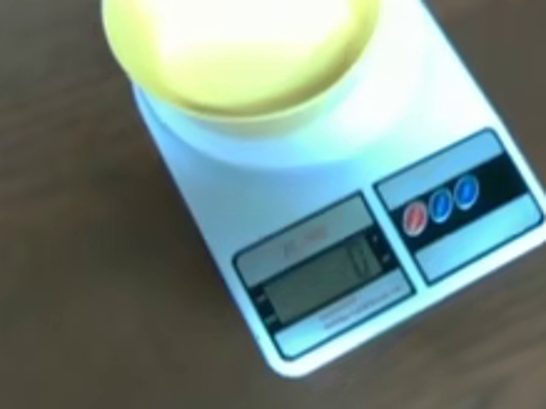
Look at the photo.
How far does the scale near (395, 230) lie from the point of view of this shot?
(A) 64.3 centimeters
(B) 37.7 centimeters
B
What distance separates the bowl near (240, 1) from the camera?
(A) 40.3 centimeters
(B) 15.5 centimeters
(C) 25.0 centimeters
A
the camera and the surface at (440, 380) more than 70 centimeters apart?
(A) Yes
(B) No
B
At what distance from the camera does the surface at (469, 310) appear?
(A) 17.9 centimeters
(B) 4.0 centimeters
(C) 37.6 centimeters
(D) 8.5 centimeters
C
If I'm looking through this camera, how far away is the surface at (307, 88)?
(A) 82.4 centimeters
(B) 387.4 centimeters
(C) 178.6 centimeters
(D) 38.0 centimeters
D
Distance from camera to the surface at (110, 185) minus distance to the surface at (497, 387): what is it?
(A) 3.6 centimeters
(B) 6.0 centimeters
B
